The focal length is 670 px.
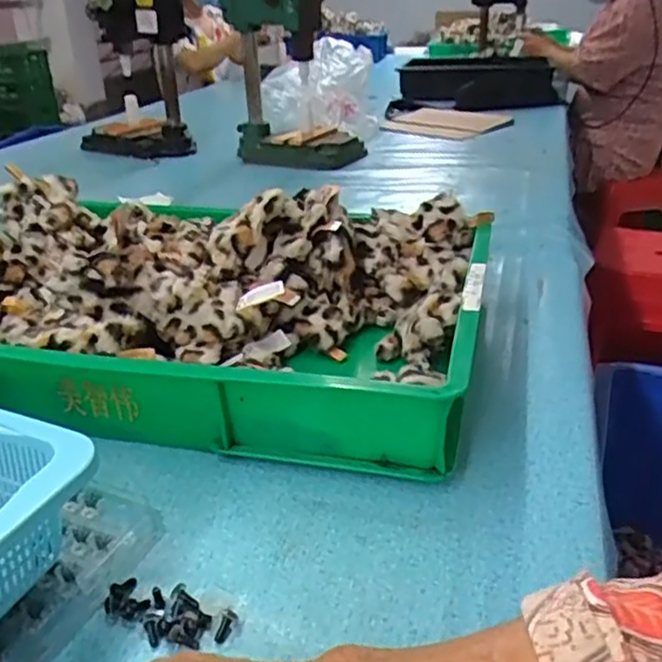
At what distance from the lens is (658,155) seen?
2.232 metres

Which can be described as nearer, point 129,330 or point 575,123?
point 129,330

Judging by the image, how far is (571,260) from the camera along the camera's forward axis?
2.779 ft

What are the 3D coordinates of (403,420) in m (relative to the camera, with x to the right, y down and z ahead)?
(0.048, 0.059, 0.447)

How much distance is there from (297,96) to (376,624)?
4.153 feet

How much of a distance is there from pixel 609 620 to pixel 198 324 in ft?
1.294

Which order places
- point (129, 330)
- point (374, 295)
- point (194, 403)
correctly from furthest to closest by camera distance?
point (374, 295) → point (129, 330) → point (194, 403)

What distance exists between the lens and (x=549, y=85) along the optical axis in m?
1.758

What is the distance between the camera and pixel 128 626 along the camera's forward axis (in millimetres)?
376

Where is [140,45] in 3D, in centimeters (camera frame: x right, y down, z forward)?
(-36.0, -53.7, 126.7)

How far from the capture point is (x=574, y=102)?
1.969 m

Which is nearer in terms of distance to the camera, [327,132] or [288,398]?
[288,398]

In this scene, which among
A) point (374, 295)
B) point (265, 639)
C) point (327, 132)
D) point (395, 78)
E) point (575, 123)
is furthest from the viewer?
point (575, 123)

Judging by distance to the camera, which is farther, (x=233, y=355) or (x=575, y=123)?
(x=575, y=123)

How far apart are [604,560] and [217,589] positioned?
23.6cm

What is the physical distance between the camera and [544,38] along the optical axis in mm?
2101

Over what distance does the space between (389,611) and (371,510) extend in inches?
3.25

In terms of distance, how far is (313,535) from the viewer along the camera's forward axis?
0.436 meters

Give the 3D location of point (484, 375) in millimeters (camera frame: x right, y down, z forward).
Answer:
(134, 39, 590)

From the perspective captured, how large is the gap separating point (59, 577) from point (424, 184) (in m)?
0.888

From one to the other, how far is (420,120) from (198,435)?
123.1cm

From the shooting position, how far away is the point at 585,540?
423 millimetres

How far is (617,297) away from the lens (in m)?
1.415
